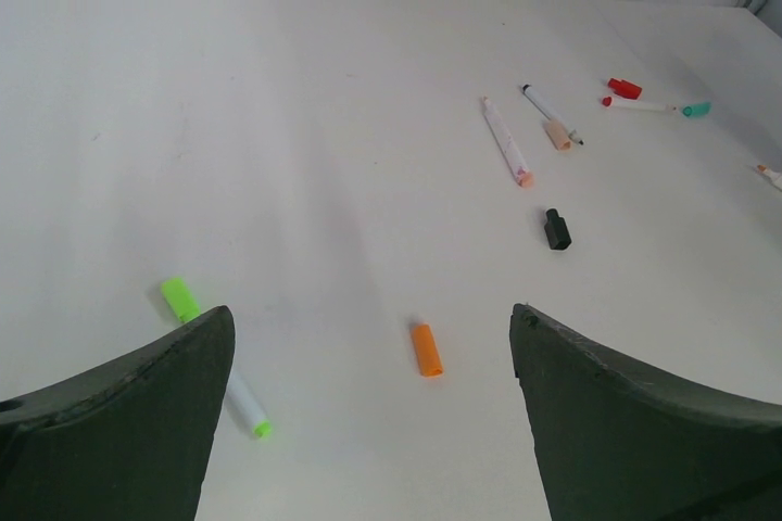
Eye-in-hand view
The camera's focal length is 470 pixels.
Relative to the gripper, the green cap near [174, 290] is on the left.
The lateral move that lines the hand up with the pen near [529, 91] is 6.0 inches to the right.
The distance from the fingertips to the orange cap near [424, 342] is 5.6 inches.
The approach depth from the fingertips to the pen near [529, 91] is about 13.4 inches.
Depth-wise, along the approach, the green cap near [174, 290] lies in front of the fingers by 3.1 inches.
